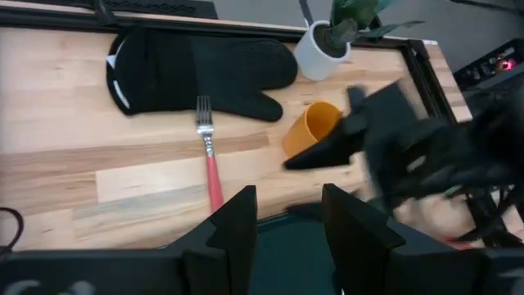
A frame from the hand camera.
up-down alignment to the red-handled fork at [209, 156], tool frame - down by 3.9 inches
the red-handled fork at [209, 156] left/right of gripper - left
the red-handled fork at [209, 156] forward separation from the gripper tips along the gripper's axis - 11.8 inches
